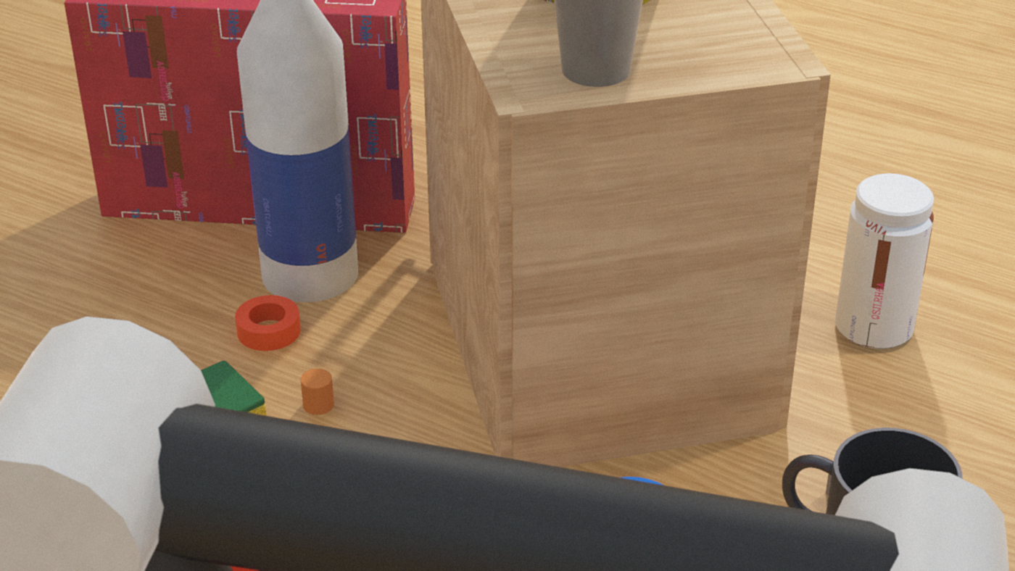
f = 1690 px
Q1. Is the distance from the camera to the point at (160,206) smaller than the distance from the camera to the cylinder at (317,391)? Yes or no?
A1. no

Q2. Guess how far the jar at (884,261) is from the lens.
A2. ~140 centimeters

Q3. How far is the point at (496,99) from where the picture was taken?
A3. ~116 centimeters

Q4. Range to the box at (194,111)?
A4. ~154 centimeters

Q5. distance camera the point at (370,224)
A5. ~160 centimeters

